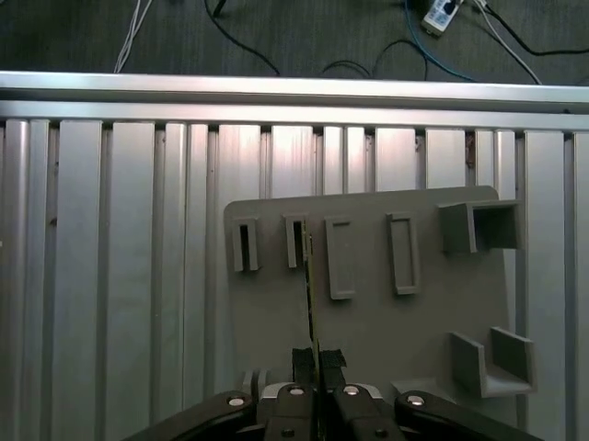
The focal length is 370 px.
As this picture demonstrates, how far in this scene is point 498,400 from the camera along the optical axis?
0.881 feet

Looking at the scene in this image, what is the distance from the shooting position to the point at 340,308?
266mm

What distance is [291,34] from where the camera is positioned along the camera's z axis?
1.129 metres

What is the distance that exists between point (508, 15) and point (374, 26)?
0.443m

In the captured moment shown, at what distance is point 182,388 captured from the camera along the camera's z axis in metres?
0.269

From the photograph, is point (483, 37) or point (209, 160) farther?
point (483, 37)

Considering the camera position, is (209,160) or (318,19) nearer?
(209,160)

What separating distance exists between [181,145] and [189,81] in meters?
0.049

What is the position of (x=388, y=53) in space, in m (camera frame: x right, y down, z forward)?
(0.301, -0.542, 1.138)

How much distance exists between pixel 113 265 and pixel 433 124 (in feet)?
0.871

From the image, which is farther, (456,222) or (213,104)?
(213,104)

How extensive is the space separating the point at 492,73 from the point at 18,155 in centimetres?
129.8

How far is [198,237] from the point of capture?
0.898ft

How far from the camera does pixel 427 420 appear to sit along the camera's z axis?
9.9cm

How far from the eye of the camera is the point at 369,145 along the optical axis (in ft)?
0.926

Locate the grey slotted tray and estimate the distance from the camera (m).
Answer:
(386, 343), 0.267 m

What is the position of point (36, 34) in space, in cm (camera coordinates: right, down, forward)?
(-79.2, -59.2, 111.3)

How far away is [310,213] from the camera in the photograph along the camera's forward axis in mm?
267
